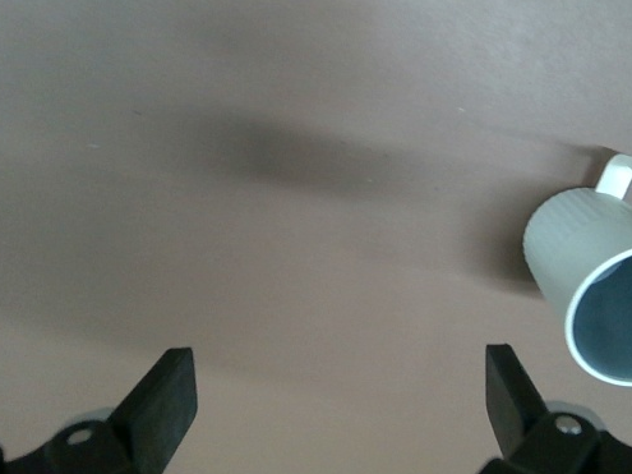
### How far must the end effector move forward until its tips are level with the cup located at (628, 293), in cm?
About 14.2cm.

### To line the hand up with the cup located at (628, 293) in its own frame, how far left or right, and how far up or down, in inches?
Right 6.8in, down 1.3in.

